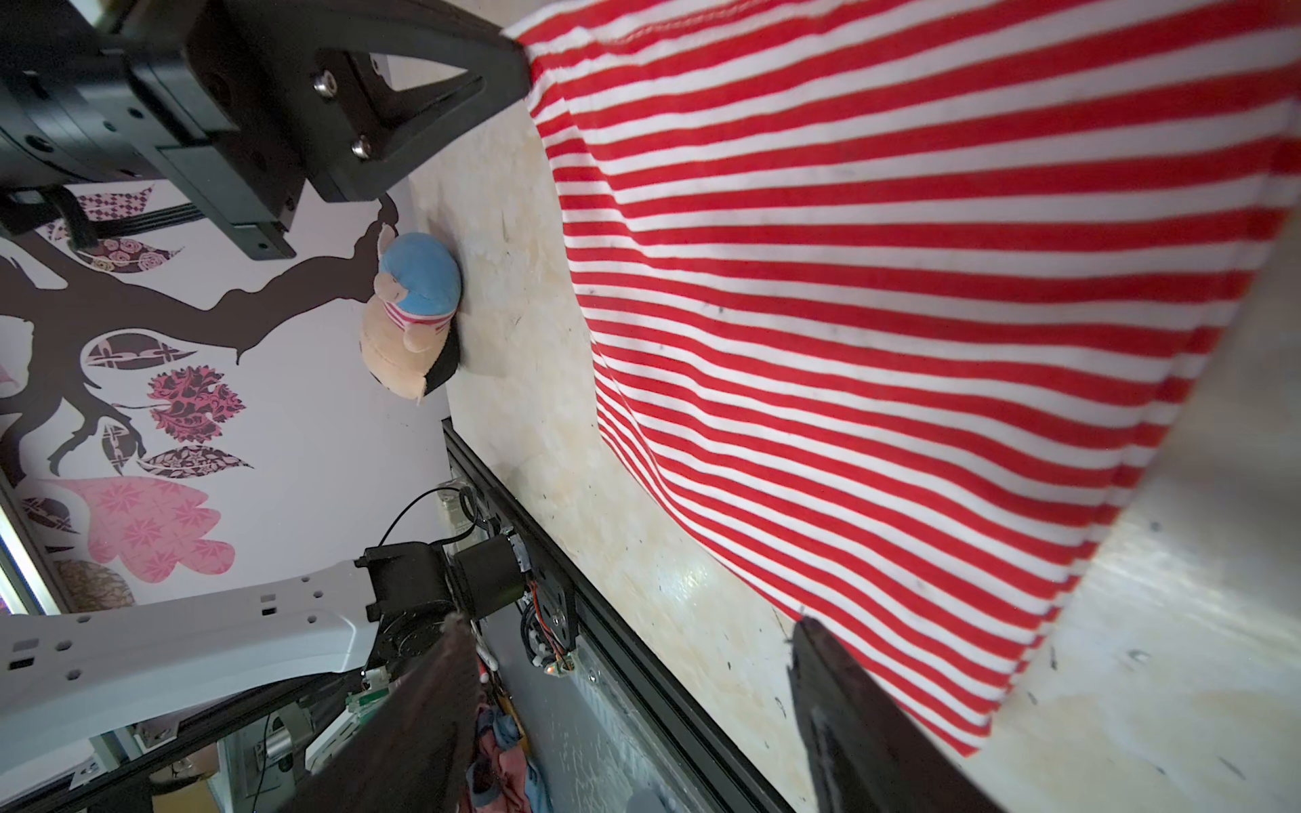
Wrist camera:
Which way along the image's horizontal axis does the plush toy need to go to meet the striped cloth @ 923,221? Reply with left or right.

right

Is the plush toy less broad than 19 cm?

Yes

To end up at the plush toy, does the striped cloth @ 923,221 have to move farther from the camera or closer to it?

farther

